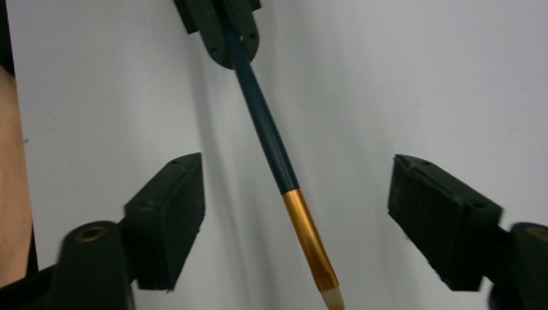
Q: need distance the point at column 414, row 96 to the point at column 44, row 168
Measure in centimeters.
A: 20.6 cm
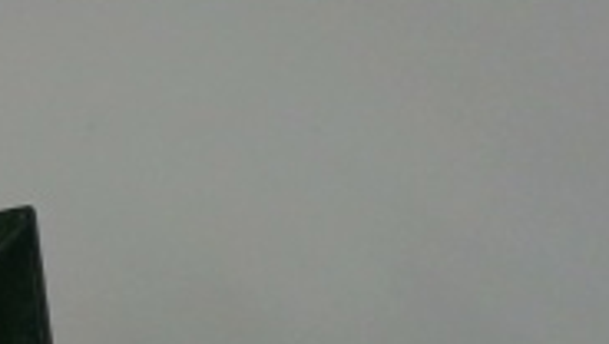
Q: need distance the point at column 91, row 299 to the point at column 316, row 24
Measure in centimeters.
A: 15.7 cm
